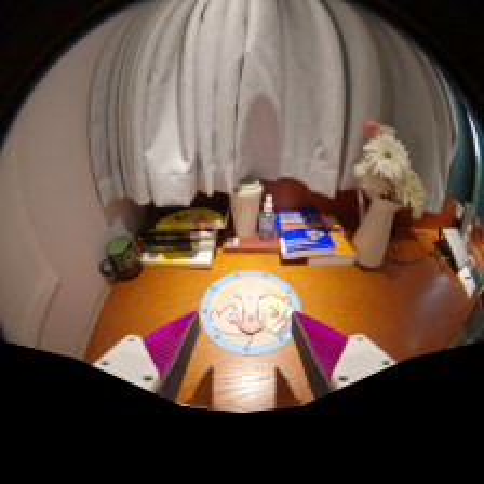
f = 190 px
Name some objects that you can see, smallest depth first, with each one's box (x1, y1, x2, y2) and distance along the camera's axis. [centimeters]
white flower: [363, 134, 411, 182], 27.0 cm
white flower: [354, 162, 393, 197], 33.6 cm
round cartoon placemat: [201, 270, 300, 354], 35.3 cm
dark green mug: [99, 236, 143, 281], 41.6 cm
white vase: [352, 197, 402, 268], 43.4 cm
white tumbler cup: [231, 177, 264, 238], 46.0 cm
yellow book: [307, 214, 357, 266], 46.8 cm
yellow book: [140, 251, 214, 268], 49.3 cm
clear spray bottle: [259, 194, 274, 242], 49.4 cm
black book: [138, 229, 218, 244], 50.0 cm
black book: [140, 240, 216, 253], 50.3 cm
blue book: [277, 207, 335, 259], 52.2 cm
black book: [140, 197, 229, 238], 53.1 cm
red book: [223, 229, 279, 253], 54.0 cm

